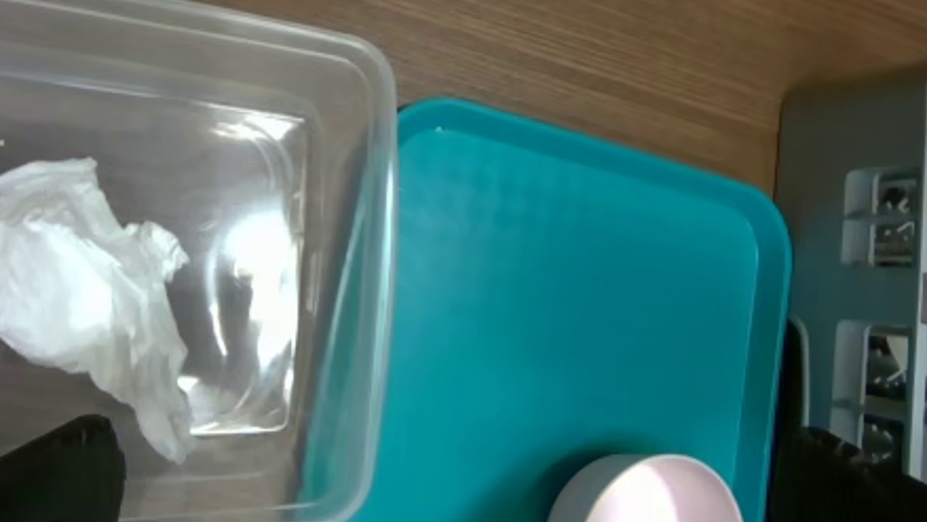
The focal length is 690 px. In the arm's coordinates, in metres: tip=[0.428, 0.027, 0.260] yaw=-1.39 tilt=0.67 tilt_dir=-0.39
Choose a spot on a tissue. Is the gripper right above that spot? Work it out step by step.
Tissue: pixel (30, 261)
Spot straight below the gripper: (236, 324)
Gap right in the image ~ -0.082 m
Gap up in the image ~ 0.028 m
Image right, in the arm's axes = (cos(yaw), sin(yaw)) = (cos(-1.39), sin(-1.39)) = (0.180, -0.984)
Image up, in the arm's axes = (-sin(yaw), cos(yaw)) = (0.984, 0.180)
Move = gap right * image right + gap up * image up = -0.082 * (0.180, -0.984) + 0.028 * (0.984, 0.180) = (0.013, 0.086) m
New position = tip + move = (0.428, 0.027) + (0.013, 0.086) = (0.441, 0.113) m
Length of the move = sqrt(0.013**2 + 0.086**2) = 0.087 m
Lined up (within 0.02 m)? 0.087 >= 0.02, so no
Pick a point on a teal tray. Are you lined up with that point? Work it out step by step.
Teal tray: pixel (592, 284)
Spot straight below the gripper: (236, 324)
Gap right in the image ~ 0.207 m
Gap up in the image ~ 0.021 m
Image right, in the arm's axes = (cos(yaw), sin(yaw)) = (cos(-1.39), sin(-1.39)) = (0.180, -0.984)
Image up, in the arm's axes = (-sin(yaw), cos(yaw)) = (0.984, 0.180)
Move = gap right * image right + gap up * image up = 0.207 * (0.180, -0.984) + 0.021 * (0.984, 0.180) = (0.058, -0.200) m
New position = tip + move = (0.428, 0.027) + (0.058, -0.200) = (0.486, -0.173) m
Length of the move = sqrt(0.058**2 + (-0.200)**2) = 0.208 m
Lined up (within 0.02 m)? 0.208 >= 0.02, so no
